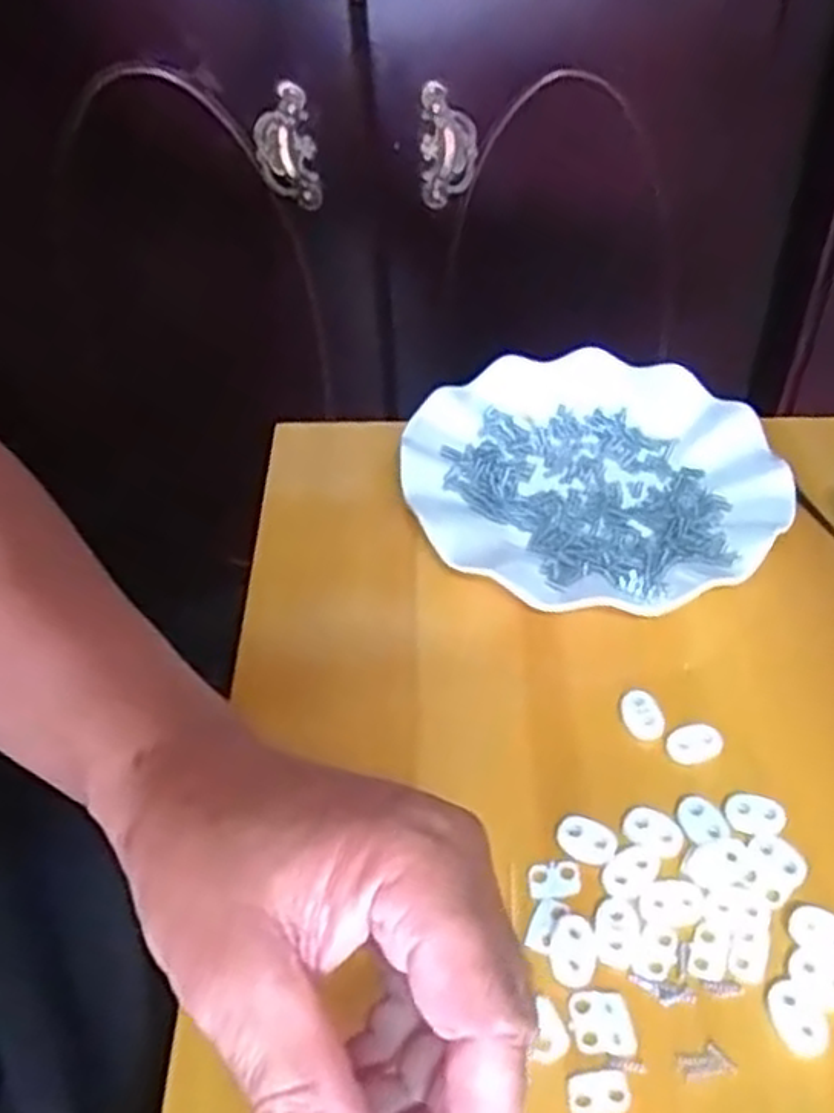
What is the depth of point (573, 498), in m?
0.467
